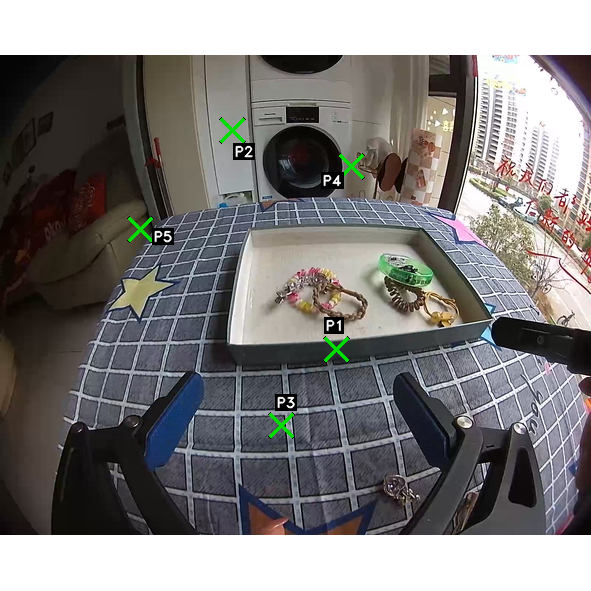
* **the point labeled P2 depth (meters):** 1.011
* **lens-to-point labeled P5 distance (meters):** 0.983
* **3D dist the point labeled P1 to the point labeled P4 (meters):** 1.439
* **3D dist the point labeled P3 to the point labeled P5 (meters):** 1.297
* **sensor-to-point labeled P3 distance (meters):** 0.168
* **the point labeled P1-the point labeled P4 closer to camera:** point labeled P1
